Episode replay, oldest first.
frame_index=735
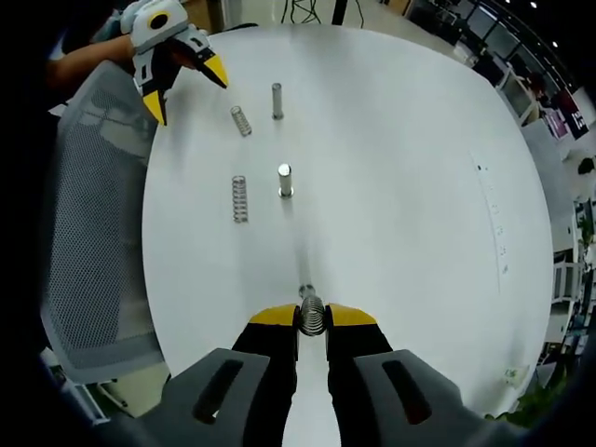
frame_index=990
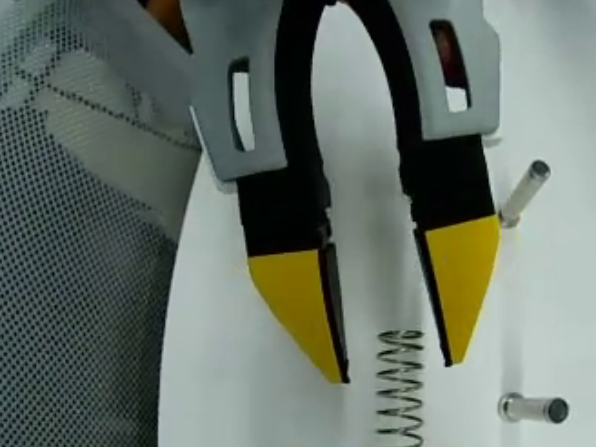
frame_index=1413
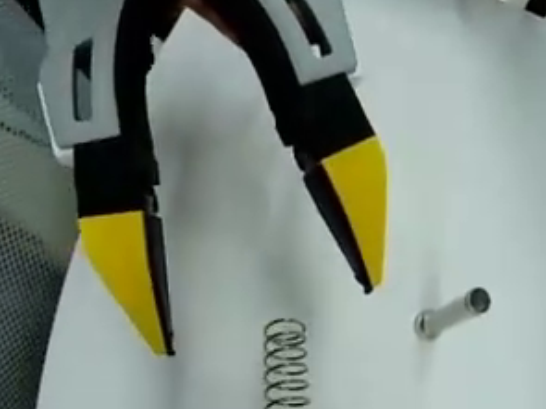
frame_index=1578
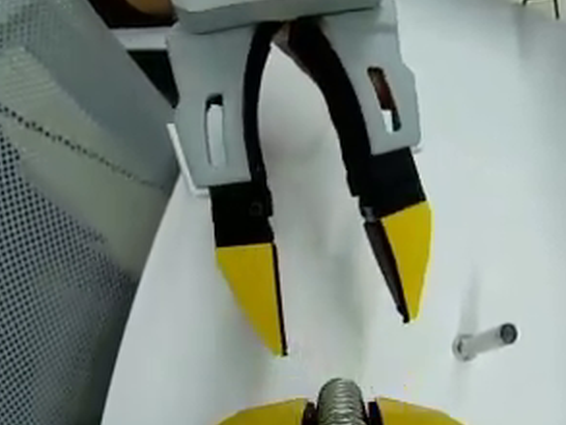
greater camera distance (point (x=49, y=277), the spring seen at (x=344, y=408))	Point (x=49, y=277).
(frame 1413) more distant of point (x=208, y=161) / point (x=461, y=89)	Point (x=461, y=89).
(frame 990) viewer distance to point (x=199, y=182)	10 inches.
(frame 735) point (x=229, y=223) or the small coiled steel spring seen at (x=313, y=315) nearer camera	The small coiled steel spring seen at (x=313, y=315).
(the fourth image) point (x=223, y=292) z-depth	10 inches.
